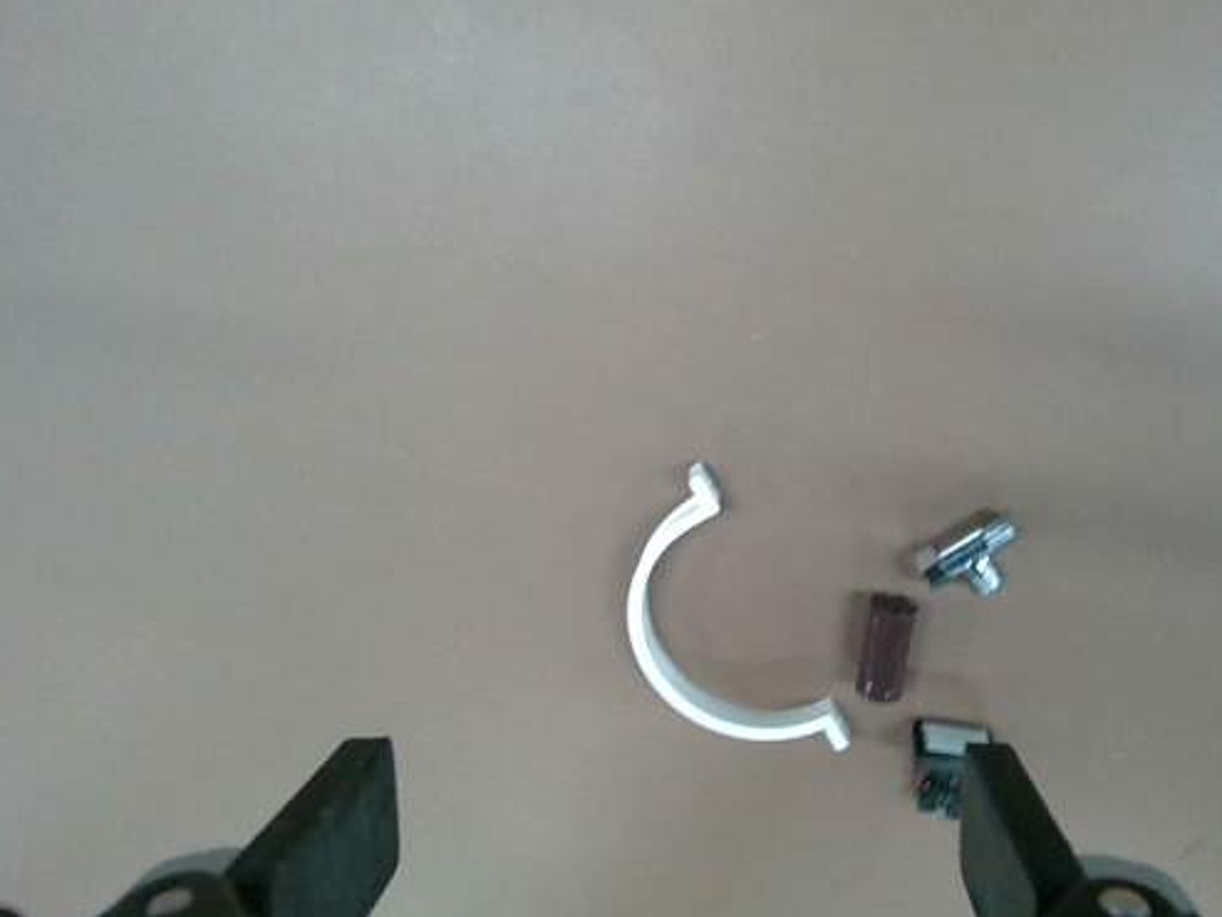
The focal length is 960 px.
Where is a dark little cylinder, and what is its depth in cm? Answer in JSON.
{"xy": [888, 635], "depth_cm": 57.6}
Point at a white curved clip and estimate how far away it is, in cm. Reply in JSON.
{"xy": [744, 722], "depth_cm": 60.7}
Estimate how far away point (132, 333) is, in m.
0.588
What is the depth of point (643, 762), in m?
0.637
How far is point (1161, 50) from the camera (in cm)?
50.8
